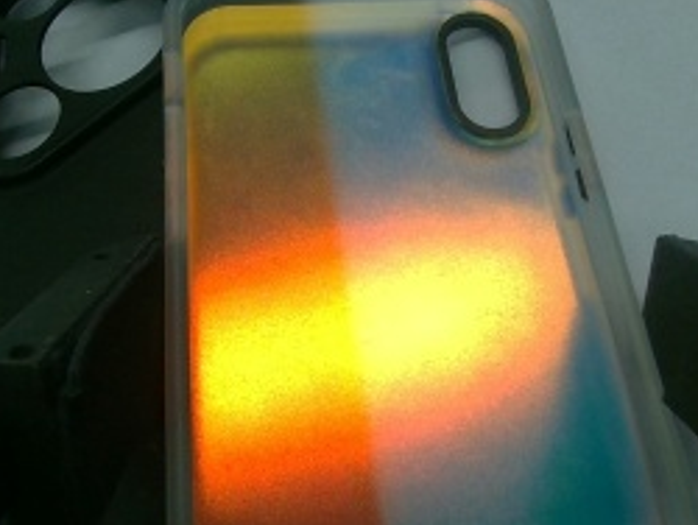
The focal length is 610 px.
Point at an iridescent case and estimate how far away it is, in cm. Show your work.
Position in the image: (422, 448)
Endpoints: (170, 282), (628, 280)
Span in pixels = sqrt((628 - 170)^2 + (282 - 280)^2) = 458 px
Actual span ≈ 6.8 cm
Distance from the camera = focal length * actual span / span in pixels = 610 * 6.8 / 458 = 9.1 cm
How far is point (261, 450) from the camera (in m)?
0.083
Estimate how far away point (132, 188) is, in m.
0.111
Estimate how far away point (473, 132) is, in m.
0.098
